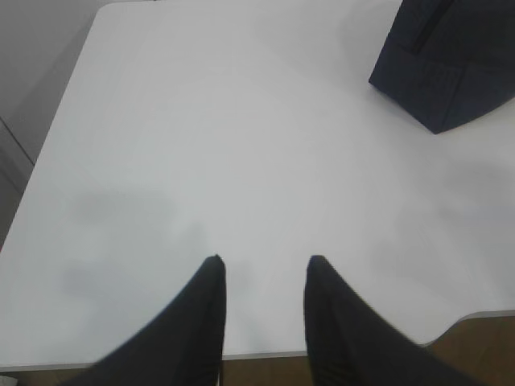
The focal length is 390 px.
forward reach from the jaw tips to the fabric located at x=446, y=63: 34.8 cm
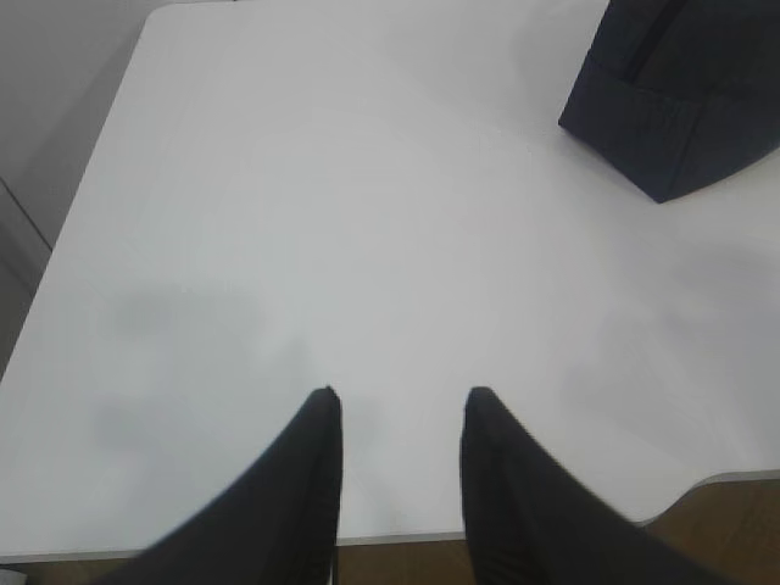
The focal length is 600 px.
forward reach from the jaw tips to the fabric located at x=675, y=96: 34.8 cm
